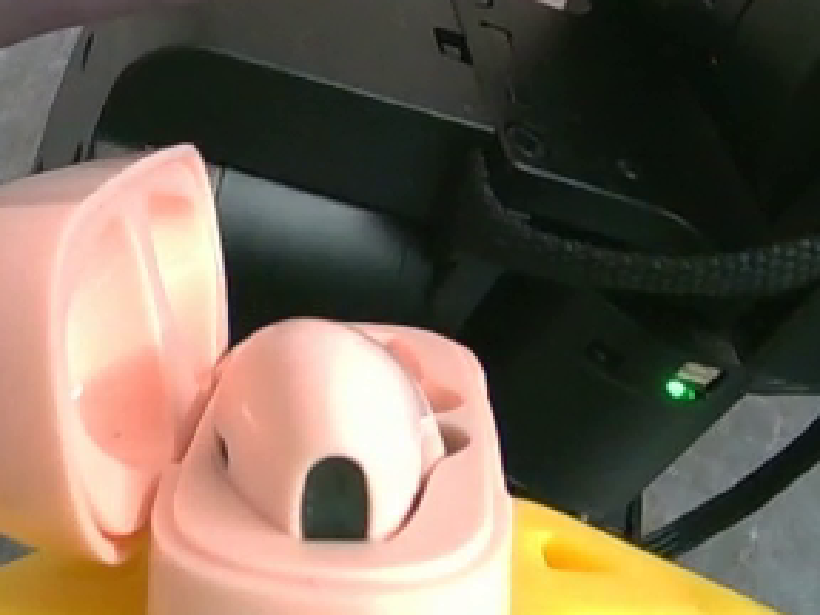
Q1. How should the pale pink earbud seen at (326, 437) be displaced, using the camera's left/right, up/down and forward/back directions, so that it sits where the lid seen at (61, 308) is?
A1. Left 1.3 cm / up 0.7 cm / back 0.1 cm

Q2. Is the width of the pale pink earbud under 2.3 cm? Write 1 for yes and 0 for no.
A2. 1

